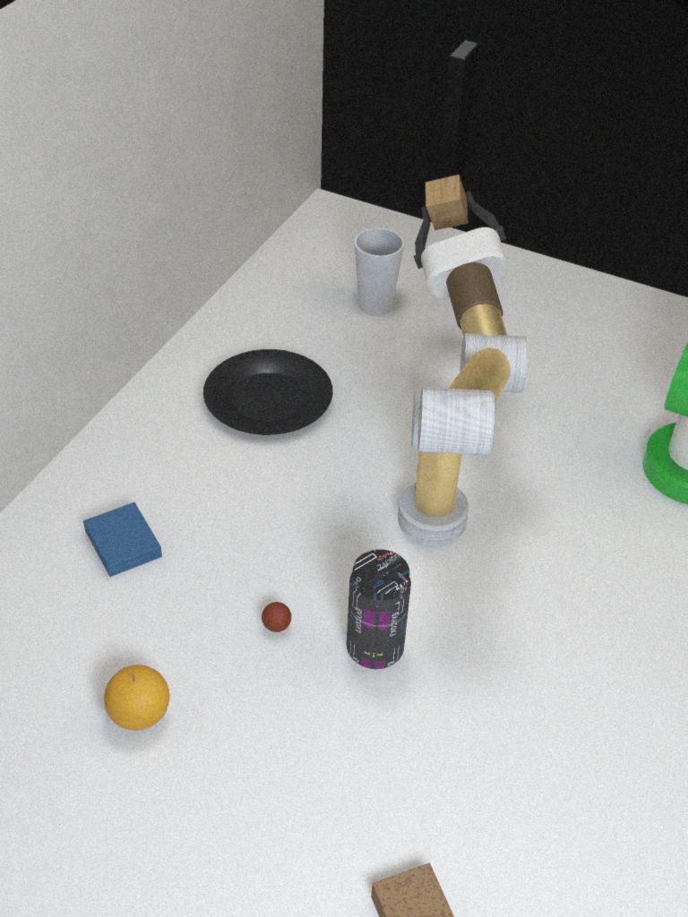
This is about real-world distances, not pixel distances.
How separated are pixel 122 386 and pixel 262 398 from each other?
19.3 centimetres

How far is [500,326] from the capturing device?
52.27 inches

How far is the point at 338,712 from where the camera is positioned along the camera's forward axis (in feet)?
4.011

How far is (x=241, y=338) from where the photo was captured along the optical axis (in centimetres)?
166.1

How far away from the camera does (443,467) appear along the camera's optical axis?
131.9cm

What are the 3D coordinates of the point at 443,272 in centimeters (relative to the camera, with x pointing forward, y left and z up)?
(139.0, -12.0, 22.4)

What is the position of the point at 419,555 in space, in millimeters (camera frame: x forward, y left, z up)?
(1380, -91, -116)

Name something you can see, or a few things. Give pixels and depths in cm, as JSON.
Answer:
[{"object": "plate", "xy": [268, 391], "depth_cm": 157.6}, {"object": "block", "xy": [446, 202], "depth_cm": 145.3}]

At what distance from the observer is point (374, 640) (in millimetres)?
1220

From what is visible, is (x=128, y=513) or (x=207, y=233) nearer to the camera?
(x=128, y=513)

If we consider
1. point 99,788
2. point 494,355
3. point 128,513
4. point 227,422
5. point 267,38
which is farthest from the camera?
point 267,38

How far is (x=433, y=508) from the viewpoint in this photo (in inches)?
53.81

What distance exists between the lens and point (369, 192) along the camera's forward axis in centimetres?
366.8

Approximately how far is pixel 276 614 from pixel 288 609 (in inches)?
0.67

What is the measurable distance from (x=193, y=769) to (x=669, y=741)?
1.627ft

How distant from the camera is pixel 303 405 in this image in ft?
5.110

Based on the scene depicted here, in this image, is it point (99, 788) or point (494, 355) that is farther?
point (494, 355)

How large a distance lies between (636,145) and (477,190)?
2.127 ft
